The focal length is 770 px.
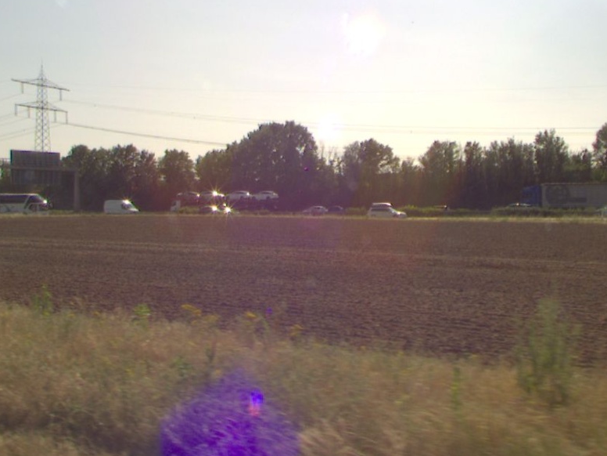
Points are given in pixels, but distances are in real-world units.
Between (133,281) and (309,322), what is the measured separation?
21.9 ft

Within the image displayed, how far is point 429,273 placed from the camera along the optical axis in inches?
802

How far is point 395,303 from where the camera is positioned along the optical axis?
13.7m

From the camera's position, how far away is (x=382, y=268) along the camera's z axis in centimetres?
2179

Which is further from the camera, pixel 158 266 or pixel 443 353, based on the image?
pixel 158 266

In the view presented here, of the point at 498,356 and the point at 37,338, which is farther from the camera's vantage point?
the point at 498,356

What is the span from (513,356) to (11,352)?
5.66 meters

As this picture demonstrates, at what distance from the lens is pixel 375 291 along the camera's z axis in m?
15.6

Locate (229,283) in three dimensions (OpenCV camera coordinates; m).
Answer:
(-1.67, 1.19, 17.24)

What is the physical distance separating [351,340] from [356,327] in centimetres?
101

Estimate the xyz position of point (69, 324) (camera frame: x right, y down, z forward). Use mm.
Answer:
(-2386, 945, 7780)

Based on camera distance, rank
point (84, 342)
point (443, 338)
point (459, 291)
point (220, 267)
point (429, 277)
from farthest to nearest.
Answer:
1. point (220, 267)
2. point (429, 277)
3. point (459, 291)
4. point (443, 338)
5. point (84, 342)

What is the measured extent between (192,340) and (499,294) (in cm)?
989

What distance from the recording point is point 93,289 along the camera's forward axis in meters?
15.5

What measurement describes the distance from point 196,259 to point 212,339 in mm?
17375

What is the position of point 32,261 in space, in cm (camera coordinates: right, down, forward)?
(-825, 98, 2321)

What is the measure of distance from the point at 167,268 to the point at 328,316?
31.8 feet

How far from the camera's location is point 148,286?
16.2 meters

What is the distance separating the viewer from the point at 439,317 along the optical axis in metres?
12.3

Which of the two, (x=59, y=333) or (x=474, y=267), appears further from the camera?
(x=474, y=267)

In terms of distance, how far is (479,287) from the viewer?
652 inches

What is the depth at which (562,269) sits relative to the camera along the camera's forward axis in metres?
22.8

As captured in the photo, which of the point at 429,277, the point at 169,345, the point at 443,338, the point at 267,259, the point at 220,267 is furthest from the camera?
the point at 267,259
